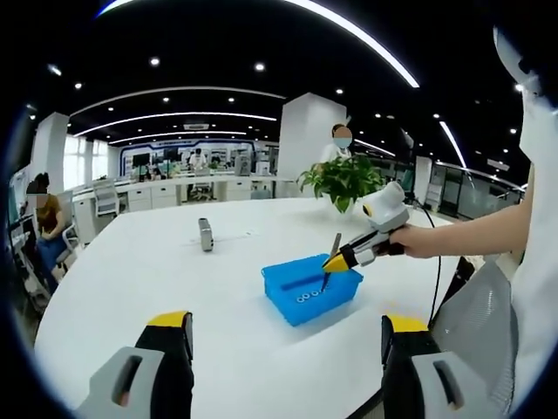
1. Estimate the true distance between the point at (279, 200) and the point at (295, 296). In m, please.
about 0.941 m
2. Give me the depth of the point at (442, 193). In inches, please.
about 169.9 in
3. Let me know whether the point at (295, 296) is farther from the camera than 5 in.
yes
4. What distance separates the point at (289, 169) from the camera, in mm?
about 3303 mm
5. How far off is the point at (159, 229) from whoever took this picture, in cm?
about 59.4 cm
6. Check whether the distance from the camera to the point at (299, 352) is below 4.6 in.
no
